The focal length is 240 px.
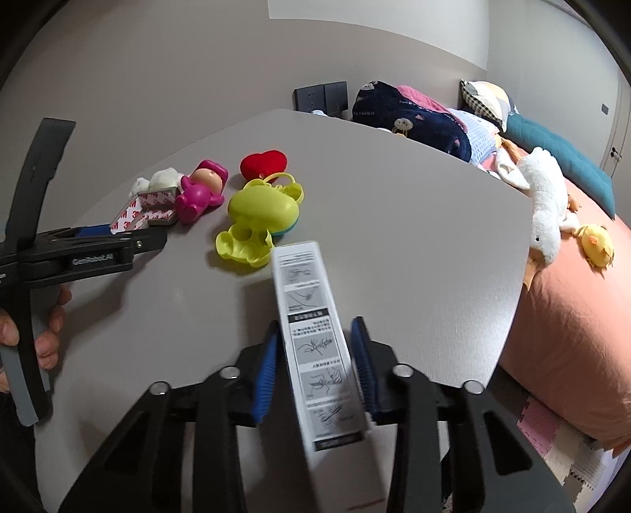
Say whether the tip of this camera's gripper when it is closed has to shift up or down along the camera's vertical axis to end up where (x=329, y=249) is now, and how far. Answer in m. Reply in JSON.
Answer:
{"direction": "up", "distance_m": 0.048}

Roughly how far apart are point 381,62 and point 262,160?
0.674 metres

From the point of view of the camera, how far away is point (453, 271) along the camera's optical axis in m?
0.151

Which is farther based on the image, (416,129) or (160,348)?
(416,129)

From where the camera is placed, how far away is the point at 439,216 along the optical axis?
0.615 feet

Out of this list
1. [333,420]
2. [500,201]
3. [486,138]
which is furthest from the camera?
[486,138]

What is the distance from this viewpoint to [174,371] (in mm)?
116

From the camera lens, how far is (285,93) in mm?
427

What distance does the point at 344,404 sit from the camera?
8.0 centimetres

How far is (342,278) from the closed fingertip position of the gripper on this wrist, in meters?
0.040

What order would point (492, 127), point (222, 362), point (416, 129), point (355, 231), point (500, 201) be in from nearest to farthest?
point (222, 362), point (355, 231), point (500, 201), point (416, 129), point (492, 127)

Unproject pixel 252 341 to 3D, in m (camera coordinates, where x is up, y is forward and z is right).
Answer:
(-0.043, 0.129, -0.036)

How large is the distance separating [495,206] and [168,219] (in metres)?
0.325

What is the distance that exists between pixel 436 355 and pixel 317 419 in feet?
0.253

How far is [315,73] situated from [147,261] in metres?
0.538

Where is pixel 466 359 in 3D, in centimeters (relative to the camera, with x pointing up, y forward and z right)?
(-5.3, 11.2, 8.5)

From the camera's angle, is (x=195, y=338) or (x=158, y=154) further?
(x=158, y=154)

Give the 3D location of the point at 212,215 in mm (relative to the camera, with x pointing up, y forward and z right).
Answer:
(47, 205, -96)

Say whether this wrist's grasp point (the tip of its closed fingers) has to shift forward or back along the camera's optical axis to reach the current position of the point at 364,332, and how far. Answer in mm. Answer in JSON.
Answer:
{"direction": "back", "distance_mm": 25}

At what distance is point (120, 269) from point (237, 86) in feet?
1.344

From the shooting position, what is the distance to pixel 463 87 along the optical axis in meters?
1.039

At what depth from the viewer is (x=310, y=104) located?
0.479 meters

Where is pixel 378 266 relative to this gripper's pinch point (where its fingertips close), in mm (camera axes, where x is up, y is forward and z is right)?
(36, 28, 39)

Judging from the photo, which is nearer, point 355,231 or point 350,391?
point 350,391

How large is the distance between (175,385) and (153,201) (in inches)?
7.08

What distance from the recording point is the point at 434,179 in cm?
22.6

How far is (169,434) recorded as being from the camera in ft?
0.162
